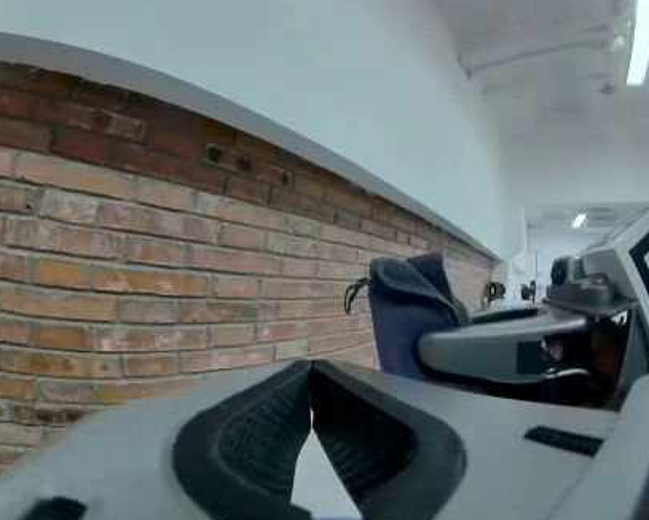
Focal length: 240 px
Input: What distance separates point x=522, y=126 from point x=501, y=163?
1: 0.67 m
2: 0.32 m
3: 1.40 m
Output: 1: 0.67 m
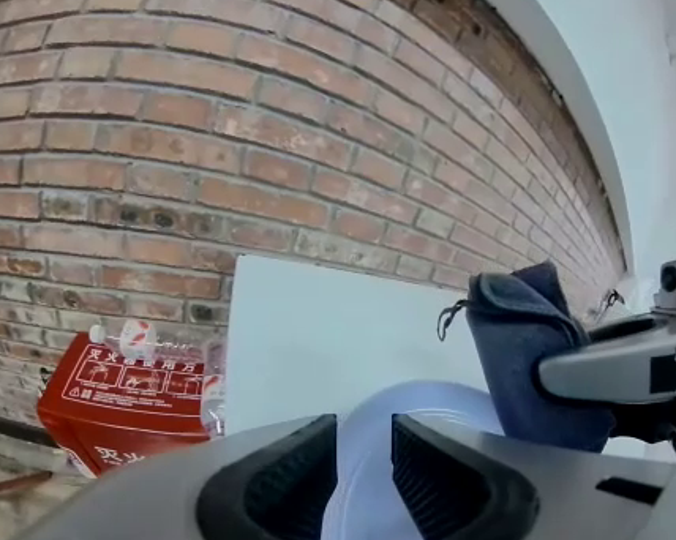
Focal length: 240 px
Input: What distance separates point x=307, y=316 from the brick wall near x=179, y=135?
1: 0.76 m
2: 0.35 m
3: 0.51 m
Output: 2: 0.35 m
